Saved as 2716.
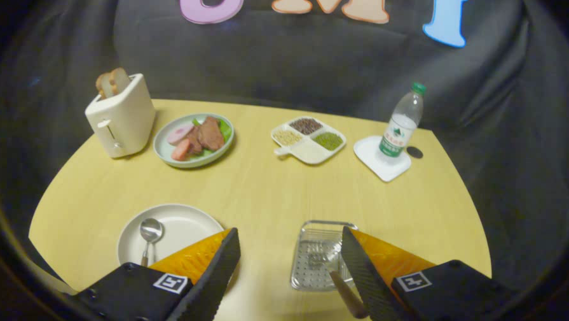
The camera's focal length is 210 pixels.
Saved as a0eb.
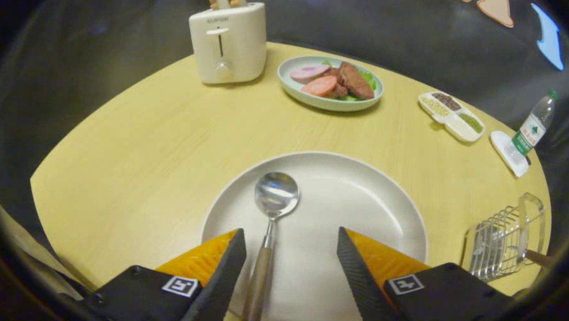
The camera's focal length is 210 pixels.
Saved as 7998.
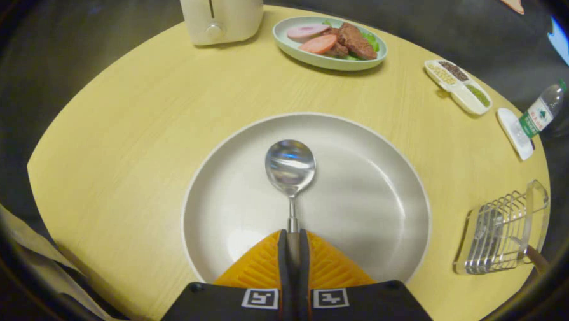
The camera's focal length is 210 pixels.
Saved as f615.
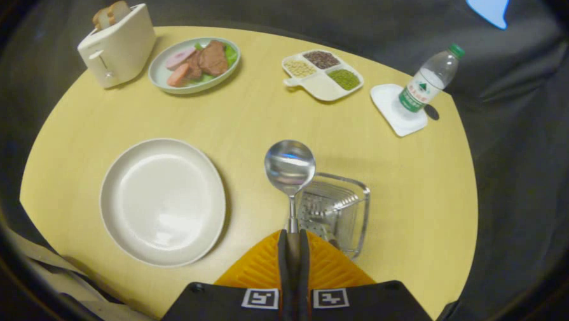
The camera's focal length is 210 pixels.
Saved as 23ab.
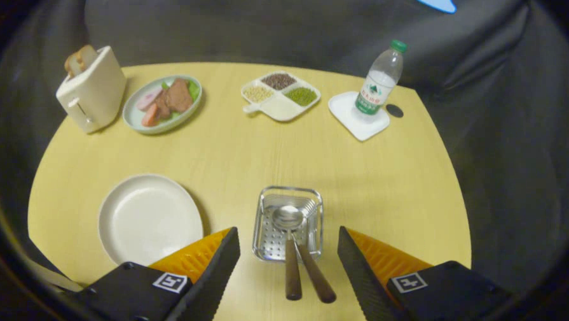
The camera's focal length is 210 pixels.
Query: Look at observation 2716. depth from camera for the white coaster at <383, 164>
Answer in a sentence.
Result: The white coaster at <383, 164> lies at roughly 47.1 cm from the camera.
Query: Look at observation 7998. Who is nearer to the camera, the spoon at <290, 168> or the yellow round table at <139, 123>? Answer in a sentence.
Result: Between the spoon at <290, 168> and the yellow round table at <139, 123>, the lens is nearest to the spoon.
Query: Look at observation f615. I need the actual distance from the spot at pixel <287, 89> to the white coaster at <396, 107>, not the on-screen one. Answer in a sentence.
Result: The segment joining the spot at pixel <287, 89> and the white coaster at <396, 107> has a length of 24.7 cm.
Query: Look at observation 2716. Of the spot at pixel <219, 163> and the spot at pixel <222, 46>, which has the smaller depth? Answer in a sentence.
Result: Looking at the spot at pixel <219, 163> and the spot at pixel <222, 46>, what sits nearer the lens is the spot at pixel <219, 163>.
